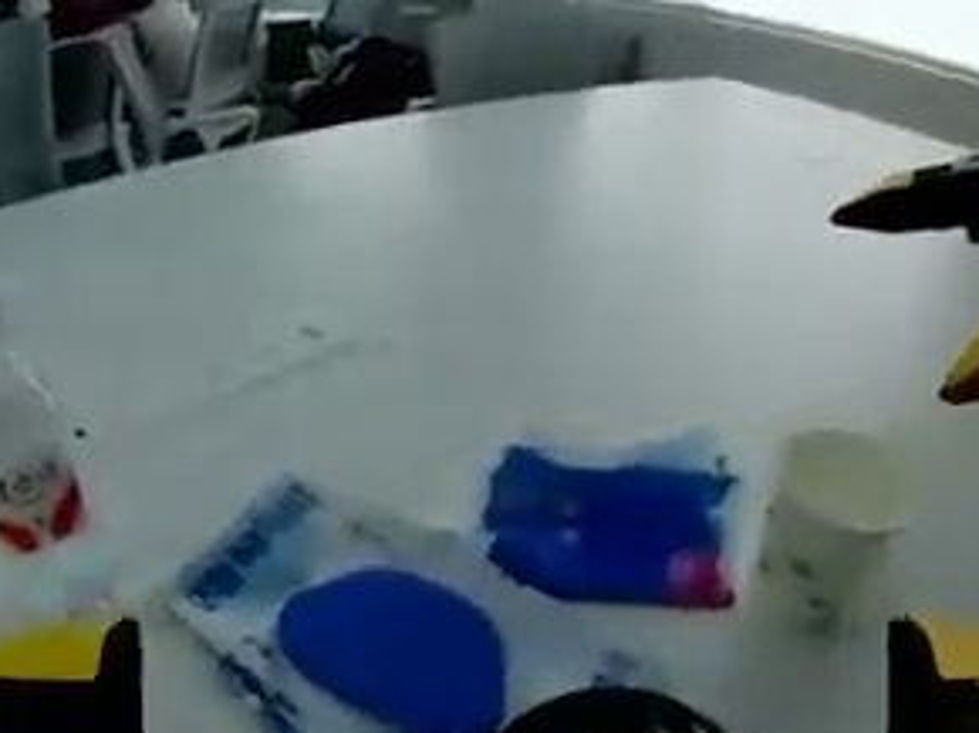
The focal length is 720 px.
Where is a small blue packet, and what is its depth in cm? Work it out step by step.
Position in the image: (612, 521)
Edges: (484, 511), (727, 522)
Apparent size = sqrt((727 - 484)**2 + (522 - 511)**2) = 243 px
Actual size ~ 12.8 cm
Depth = focal length * actual size / apparent size = 720 * 12.8 / 243 = 37.9 cm
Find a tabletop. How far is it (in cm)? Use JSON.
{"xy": [514, 211], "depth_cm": 81.2}
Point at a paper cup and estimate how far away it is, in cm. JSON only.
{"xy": [835, 521], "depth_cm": 28.5}
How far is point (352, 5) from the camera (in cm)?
323.5
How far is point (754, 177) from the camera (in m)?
1.00
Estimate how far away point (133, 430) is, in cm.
41.7
